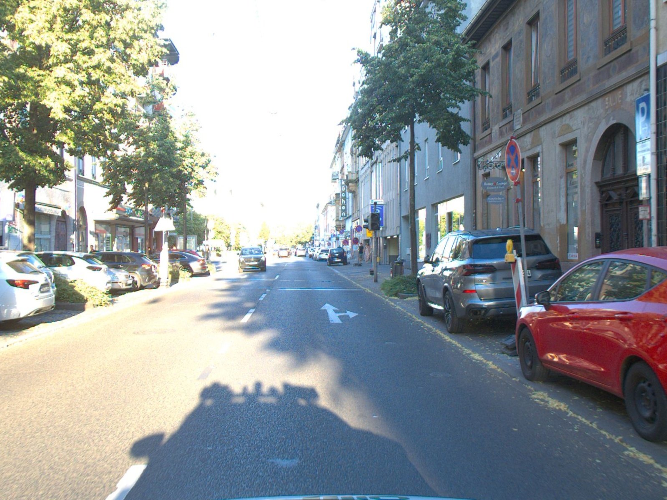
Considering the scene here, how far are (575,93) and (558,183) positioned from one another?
2.33 meters

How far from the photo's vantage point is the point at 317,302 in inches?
736

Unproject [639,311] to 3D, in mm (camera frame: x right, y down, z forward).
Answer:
(2563, 490, 5689)

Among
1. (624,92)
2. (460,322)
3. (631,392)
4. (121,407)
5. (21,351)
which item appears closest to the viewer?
(631,392)

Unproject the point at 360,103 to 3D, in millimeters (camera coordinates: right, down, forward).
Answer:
(872, -4503, 21688)

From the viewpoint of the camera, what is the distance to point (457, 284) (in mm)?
11890

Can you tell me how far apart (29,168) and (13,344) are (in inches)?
239

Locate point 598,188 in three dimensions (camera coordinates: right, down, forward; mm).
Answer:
(6200, -1382, 15854)

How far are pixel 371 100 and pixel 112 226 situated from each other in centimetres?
2908

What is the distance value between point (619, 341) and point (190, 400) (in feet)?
13.4

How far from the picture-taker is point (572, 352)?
6.94m

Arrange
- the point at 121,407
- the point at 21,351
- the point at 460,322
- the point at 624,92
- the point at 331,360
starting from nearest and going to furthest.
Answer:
the point at 121,407 < the point at 331,360 < the point at 21,351 < the point at 460,322 < the point at 624,92

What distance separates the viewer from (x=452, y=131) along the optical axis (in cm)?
2274

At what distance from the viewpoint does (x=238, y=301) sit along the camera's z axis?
62.9 feet

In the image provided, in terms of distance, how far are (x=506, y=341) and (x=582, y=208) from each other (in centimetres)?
788

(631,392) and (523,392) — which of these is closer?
(631,392)

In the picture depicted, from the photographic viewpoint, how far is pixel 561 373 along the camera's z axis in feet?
26.5

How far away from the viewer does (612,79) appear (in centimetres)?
1479

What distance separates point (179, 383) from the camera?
753cm

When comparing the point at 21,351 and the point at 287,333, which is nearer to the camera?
the point at 21,351

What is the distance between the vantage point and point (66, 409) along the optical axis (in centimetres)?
652

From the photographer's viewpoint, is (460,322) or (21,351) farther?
(460,322)

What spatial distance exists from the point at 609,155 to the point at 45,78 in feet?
48.6
